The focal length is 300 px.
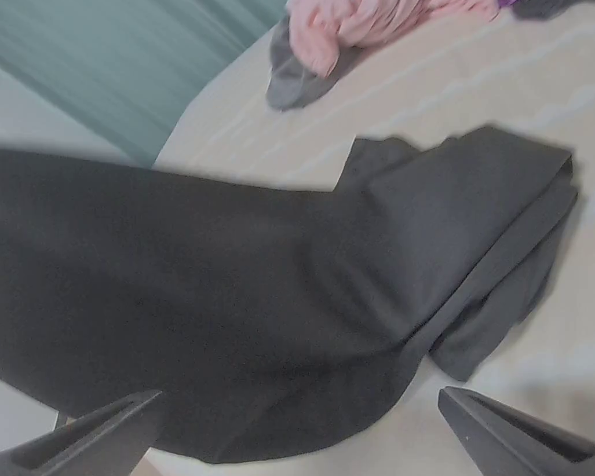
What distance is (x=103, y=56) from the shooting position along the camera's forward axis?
64.77 inches

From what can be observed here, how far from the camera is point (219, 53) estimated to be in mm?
1607

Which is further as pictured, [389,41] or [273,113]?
[273,113]

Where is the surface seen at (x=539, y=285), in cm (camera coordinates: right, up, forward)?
(11.4, -2.2, 11.7)

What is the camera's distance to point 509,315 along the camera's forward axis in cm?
11.7

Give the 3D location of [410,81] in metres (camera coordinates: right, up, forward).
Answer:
(0.116, 0.162, 0.279)

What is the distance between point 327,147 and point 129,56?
206.7 cm

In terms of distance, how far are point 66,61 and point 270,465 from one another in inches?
105.39

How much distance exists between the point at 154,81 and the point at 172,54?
0.29 m

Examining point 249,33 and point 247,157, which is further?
point 249,33

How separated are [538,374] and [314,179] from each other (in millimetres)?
251

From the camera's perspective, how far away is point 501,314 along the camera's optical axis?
119 millimetres

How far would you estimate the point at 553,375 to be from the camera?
100 mm

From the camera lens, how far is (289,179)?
0.34m

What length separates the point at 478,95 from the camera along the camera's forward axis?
0.21m

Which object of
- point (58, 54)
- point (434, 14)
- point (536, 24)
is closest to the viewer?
point (536, 24)

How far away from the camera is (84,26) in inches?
56.61

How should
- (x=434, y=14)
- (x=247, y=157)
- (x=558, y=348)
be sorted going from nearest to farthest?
(x=558, y=348), (x=434, y=14), (x=247, y=157)

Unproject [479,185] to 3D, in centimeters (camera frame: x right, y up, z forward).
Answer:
(9.1, 2.7, 13.5)

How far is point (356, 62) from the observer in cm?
38.5

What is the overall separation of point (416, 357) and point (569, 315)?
0.256ft

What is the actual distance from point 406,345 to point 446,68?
0.859 feet

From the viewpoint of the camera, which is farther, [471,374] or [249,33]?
[249,33]
